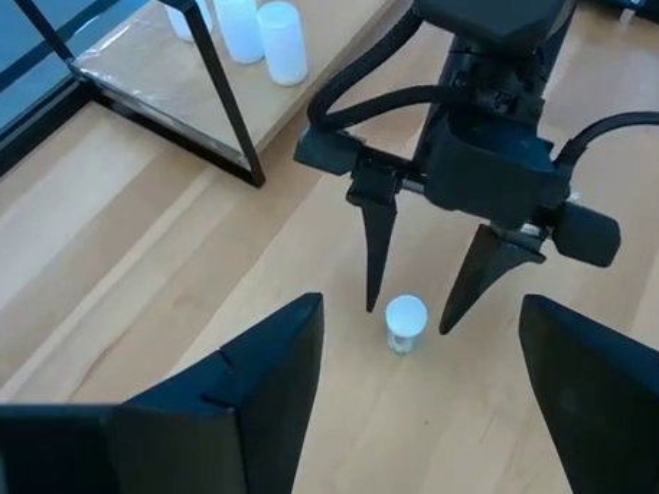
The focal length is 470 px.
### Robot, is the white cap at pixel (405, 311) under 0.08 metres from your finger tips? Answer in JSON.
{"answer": false}

